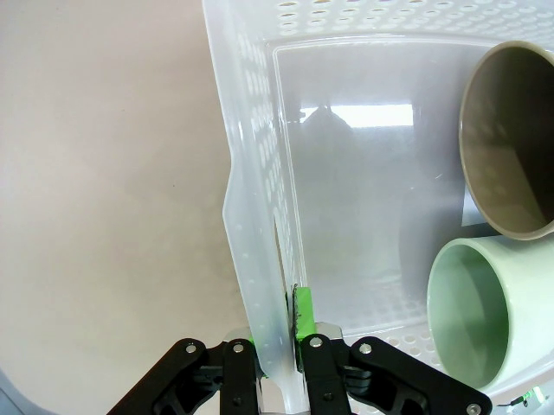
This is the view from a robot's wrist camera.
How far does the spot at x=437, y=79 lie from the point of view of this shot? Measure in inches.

6.0 inches.

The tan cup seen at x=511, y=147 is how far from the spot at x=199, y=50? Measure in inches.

7.7 inches.

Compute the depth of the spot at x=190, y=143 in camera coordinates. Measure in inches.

6.5 inches.

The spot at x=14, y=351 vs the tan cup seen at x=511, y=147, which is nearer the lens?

The tan cup seen at x=511, y=147.

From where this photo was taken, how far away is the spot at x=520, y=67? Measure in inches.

4.6 inches.

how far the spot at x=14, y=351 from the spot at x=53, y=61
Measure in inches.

10.5 inches.

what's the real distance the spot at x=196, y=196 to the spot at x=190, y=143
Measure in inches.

1.2 inches.

